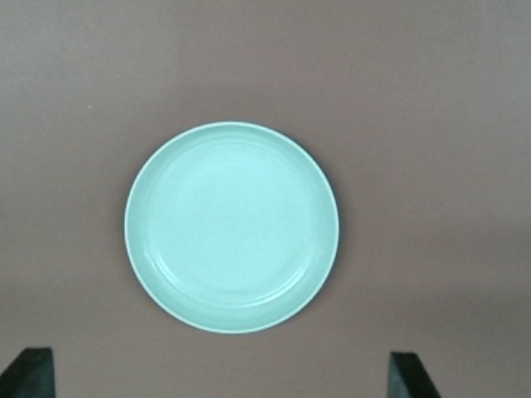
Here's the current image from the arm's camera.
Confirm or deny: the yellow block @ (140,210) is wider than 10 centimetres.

Not found.

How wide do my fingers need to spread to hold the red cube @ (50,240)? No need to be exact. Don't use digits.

Not found.

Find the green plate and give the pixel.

(232,226)

